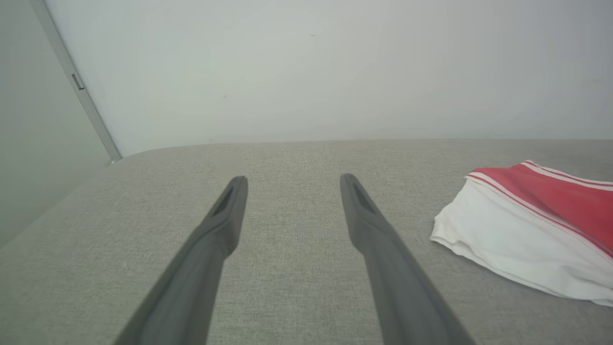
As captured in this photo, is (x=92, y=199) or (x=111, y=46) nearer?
(x=92, y=199)

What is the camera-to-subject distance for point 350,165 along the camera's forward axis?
327mm

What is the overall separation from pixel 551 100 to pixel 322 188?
0.62 metres

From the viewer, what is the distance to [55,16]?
456mm

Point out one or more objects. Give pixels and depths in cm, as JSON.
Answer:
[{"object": "garment", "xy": [527, 230], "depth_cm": 21.0}, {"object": "metal strip", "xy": [73, 80], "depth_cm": 51.0}, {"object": "pale wall", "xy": [306, 72], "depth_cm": 50.6}]

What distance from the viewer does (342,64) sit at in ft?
1.63

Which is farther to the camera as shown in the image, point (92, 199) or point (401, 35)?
point (401, 35)

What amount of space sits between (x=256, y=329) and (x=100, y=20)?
649mm

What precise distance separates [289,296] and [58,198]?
0.59 m

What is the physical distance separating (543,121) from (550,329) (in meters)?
0.61

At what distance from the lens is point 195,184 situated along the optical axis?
12.02 inches

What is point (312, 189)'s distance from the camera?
280mm

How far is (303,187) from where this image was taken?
28.6cm

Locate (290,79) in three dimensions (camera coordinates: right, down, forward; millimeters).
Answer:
(-32, -188, 517)

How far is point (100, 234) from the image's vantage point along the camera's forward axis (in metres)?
0.24

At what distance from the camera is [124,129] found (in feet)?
1.97

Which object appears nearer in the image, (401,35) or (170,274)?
(170,274)

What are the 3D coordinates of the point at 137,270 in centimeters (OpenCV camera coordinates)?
(-14.7, 9.3, 19.9)
